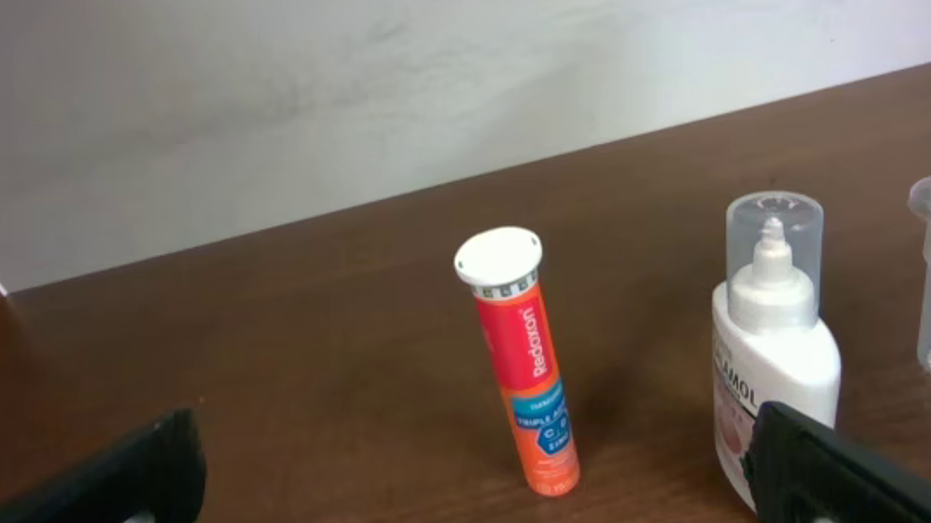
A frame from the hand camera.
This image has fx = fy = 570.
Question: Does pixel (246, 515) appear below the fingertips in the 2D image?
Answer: Yes.

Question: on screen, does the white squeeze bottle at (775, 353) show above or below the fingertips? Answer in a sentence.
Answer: The white squeeze bottle at (775, 353) appears above the fingertips in the image.

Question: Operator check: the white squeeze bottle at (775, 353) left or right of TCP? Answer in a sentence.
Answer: For alignment with the white squeeze bottle at (775, 353), the direction of travel is right.

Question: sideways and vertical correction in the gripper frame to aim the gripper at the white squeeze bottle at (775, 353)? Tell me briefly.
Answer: Move 105 mm to the right and 53 mm down.

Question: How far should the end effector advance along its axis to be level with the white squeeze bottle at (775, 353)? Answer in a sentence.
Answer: Depth-wise, along the approach, the white squeeze bottle at (775, 353) lies in front of the fingers by 90 mm.

